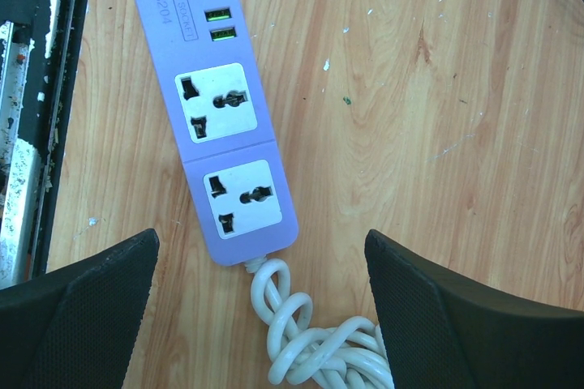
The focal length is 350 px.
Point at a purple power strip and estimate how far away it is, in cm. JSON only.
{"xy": [229, 138], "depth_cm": 17.4}
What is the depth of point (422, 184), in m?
0.236
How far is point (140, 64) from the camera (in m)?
0.190
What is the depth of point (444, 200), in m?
0.242
